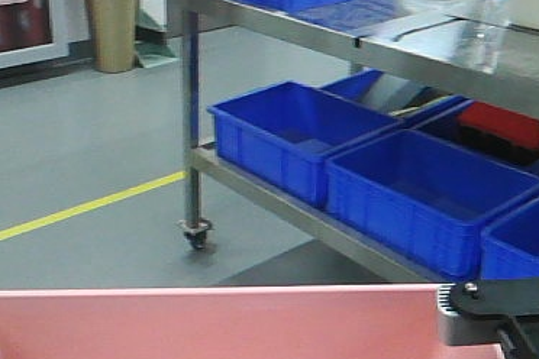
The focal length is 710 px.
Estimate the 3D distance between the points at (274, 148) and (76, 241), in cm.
85.5
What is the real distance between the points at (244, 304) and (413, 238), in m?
1.302
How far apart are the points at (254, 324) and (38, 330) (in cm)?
13.8
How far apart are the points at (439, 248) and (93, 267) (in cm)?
117.8
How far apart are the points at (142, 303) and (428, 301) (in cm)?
18.1
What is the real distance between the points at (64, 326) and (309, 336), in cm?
15.9
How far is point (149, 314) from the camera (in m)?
0.450
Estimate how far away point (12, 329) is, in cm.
45.4
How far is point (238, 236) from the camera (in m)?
2.463
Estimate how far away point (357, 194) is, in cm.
178.5
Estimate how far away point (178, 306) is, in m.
0.446
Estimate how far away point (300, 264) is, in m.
2.429
